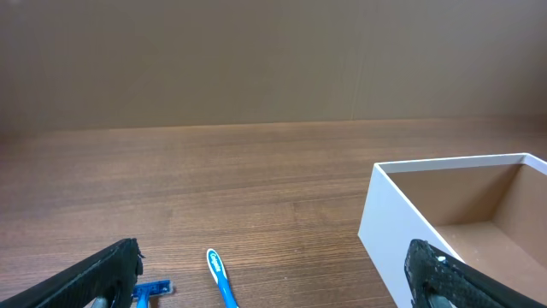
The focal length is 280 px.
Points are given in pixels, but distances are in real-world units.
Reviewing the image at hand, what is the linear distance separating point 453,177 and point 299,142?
0.285m

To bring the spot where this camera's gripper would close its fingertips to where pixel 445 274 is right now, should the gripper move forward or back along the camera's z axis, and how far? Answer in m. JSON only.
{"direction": "back", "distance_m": 0.022}

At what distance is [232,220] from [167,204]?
99mm

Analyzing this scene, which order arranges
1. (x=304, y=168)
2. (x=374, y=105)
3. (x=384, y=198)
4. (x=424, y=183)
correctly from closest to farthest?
(x=384, y=198) < (x=424, y=183) < (x=304, y=168) < (x=374, y=105)

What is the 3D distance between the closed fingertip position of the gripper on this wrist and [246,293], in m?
0.200

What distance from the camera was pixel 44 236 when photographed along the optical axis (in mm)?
324

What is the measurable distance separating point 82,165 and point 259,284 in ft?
1.229

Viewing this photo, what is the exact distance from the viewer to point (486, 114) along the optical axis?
691mm

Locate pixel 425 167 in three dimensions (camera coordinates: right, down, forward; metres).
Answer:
(0.163, 0.013, 0.297)

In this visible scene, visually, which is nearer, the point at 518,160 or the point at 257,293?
the point at 257,293

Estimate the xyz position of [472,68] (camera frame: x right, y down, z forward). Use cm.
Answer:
(44.9, -19.7, 62.2)

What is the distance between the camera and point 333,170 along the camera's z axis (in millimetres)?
461

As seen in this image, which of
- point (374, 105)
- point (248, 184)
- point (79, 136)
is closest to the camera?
point (248, 184)

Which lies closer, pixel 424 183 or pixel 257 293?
pixel 257 293

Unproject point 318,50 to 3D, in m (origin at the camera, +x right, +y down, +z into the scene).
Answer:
(0.090, -0.212, 0.559)

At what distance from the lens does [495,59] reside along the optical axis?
0.618 meters

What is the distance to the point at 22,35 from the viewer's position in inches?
18.98

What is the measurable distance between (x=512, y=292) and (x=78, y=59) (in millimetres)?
649

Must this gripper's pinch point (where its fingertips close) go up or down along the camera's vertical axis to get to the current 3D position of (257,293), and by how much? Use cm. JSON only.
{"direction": "down", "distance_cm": 10.0}

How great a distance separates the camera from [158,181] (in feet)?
1.396

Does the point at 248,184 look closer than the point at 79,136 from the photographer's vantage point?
Yes

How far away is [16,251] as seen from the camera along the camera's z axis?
30.6 centimetres

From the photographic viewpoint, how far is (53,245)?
314 millimetres

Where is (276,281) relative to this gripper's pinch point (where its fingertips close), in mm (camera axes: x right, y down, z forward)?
(4, 94, 183)

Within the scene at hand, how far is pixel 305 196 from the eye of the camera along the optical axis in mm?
400

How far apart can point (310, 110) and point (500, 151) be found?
378 millimetres

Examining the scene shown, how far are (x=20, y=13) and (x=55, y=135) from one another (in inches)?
8.62
